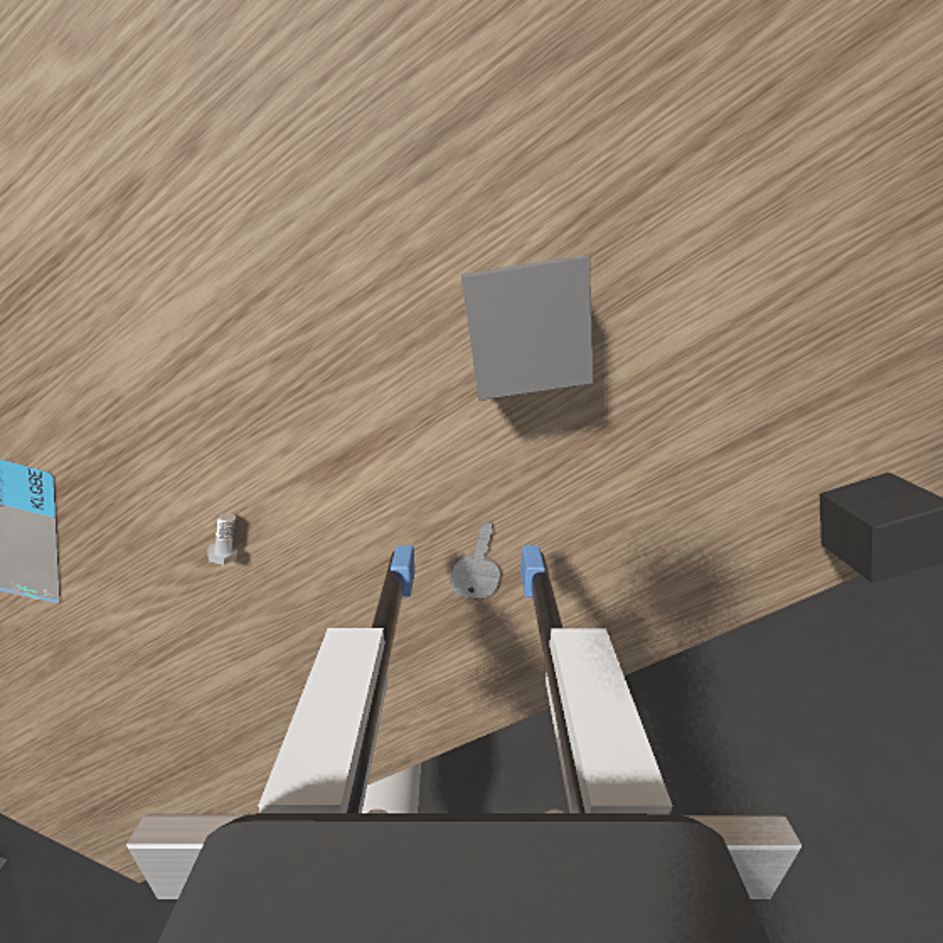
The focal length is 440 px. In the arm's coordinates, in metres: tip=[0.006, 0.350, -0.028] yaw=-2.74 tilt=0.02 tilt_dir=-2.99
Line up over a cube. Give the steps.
Cube: at (883, 526)
Spot straight below the gripper: (466, 510)
Offset right in the picture ≈ 0.188 m
Offset up in the picture ≈ 0.010 m, after correcting for the viewing angle (in raw pixels, the point is below the landing spot)
Picture right, in the arm's axes = (cos(yaw), sin(yaw)) = (cos(-2.74), sin(-2.74)) = (-0.920, -0.391)
Picture up, in the arm's axes = (-sin(yaw), cos(yaw)) = (0.391, -0.920)
Move = offset right × picture right + offset up × picture up = 0.188 × (-0.920, -0.391) + 0.010 × (0.391, -0.920) = (-0.169, -0.083) m
New position = tip + move = (0.006, 0.350) + (-0.169, -0.083) = (-0.163, 0.267) m
Distance to move = √((-0.169)² + (-0.083)²) = 0.188 m
Already lined up (within 0.02 m)? 0.188 ≥ 0.02, so no
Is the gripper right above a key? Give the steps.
Key: at (475, 570)
Spot straight below the gripper: (466, 510)
Offset right in the picture ≈ 0.006 m
Offset up in the picture ≈ -0.035 m
Picture right, in the arm's axes = (cos(yaw), sin(yaw)) = (cos(-2.74), sin(-2.74)) = (-0.920, -0.391)
Picture up, in the arm's axes = (-sin(yaw), cos(yaw)) = (0.391, -0.920)
Move = offset right × picture right + offset up × picture up = 0.006 × (-0.920, -0.391) + (-0.035) × (0.391, -0.920) = (-0.019, 0.030) m
New position = tip + move = (0.006, 0.350) + (-0.019, 0.030) = (-0.013, 0.380) m
Distance to move = √((-0.019)² + 0.030²) = 0.036 m
Lined up (within 0.02 m)? 0.036 ≥ 0.02, so no
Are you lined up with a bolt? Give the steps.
Bolt: at (224, 541)
Spot straight below the gripper: (466, 510)
Offset right in the picture ≈ -0.121 m
Offset up in the picture ≈ -0.012 m
Picture right, in the arm's axes = (cos(yaw), sin(yaw)) = (cos(-2.74), sin(-2.74)) = (-0.920, -0.391)
Picture up, in the arm's axes = (-sin(yaw), cos(yaw)) = (0.391, -0.920)
Move = offset right × picture right + offset up × picture up = -0.121 × (-0.920, -0.391) + (-0.012) × (0.391, -0.920) = (0.107, 0.058) m
New position = tip + move = (0.006, 0.350) + (0.107, 0.058) = (0.113, 0.408) m
Distance to move = √(0.107² + 0.058²) = 0.122 m
Lined up (within 0.02 m)? 0.122 ≥ 0.02, so no
